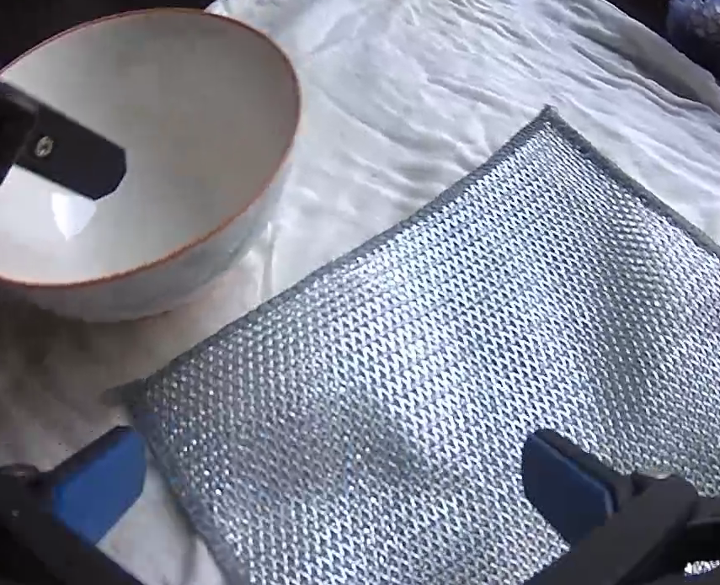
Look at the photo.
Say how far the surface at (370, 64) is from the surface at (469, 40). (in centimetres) Just about 5.4 centimetres.
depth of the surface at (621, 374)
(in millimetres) About 192 millimetres from the camera.
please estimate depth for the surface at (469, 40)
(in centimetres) Roughly 28.7 centimetres from the viewpoint.
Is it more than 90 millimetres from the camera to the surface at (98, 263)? yep
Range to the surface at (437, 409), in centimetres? Close to 18.6 centimetres.
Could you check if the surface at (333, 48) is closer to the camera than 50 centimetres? yep
